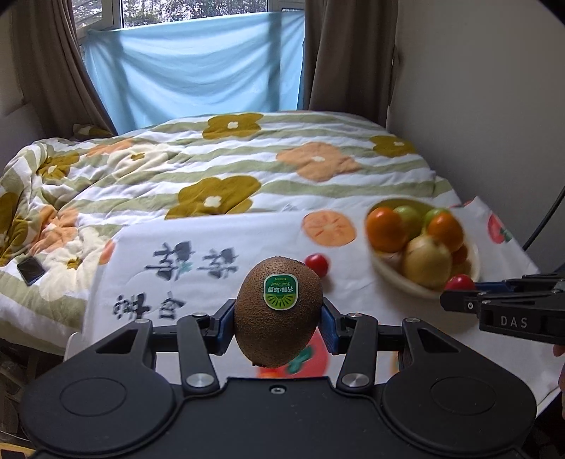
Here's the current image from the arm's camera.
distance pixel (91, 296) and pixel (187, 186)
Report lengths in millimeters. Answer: Roughly 587 mm
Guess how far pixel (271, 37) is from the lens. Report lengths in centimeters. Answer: Roughly 117.5 cm
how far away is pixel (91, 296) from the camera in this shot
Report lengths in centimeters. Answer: Roughly 28.5 cm
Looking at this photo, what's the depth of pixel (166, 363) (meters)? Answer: Roughly 0.247 m
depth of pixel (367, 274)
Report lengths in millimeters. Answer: Roughly 339 mm
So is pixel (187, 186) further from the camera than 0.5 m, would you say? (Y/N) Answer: Y
